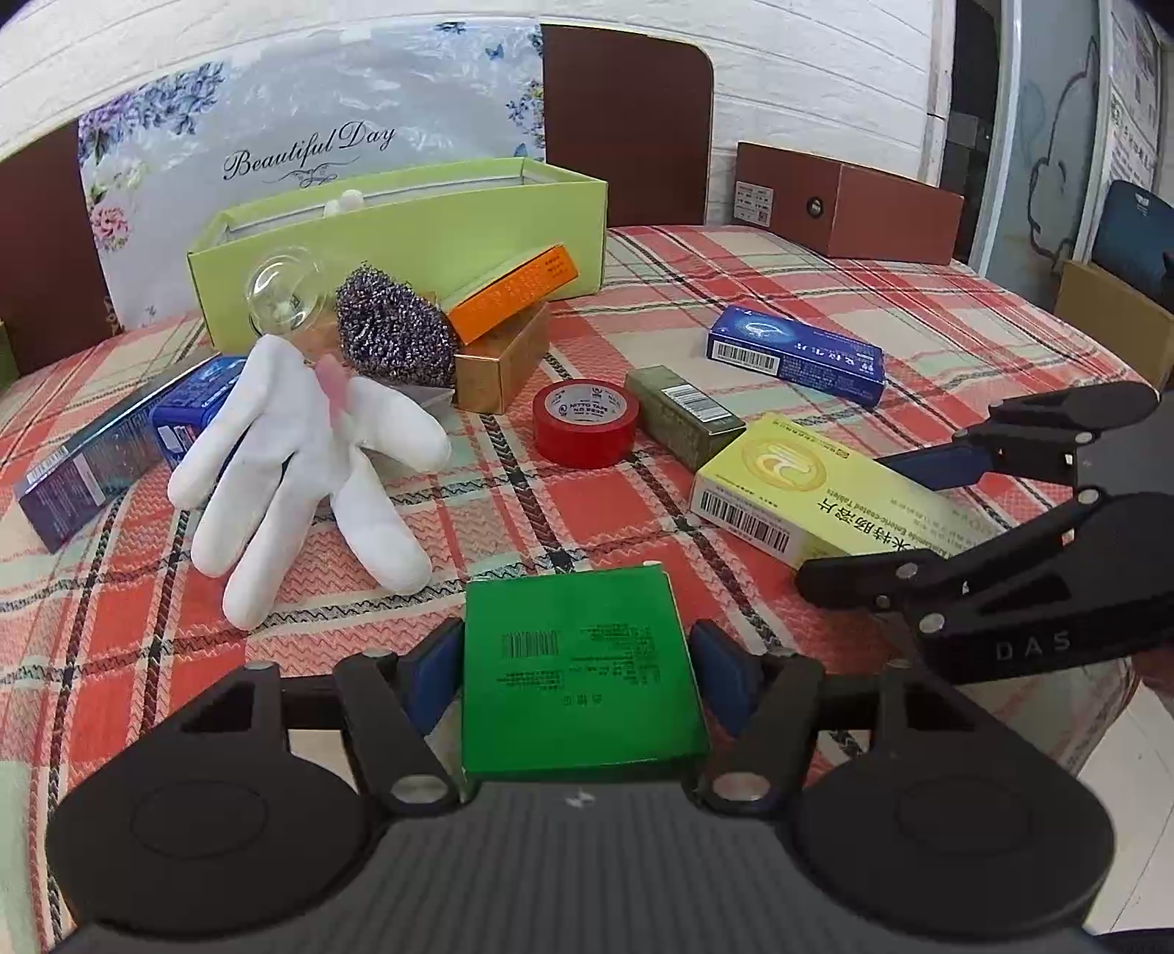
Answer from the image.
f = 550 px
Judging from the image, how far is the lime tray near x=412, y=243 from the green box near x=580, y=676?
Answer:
10.9 inches
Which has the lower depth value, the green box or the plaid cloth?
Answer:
the green box
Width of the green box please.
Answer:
2.2 inches
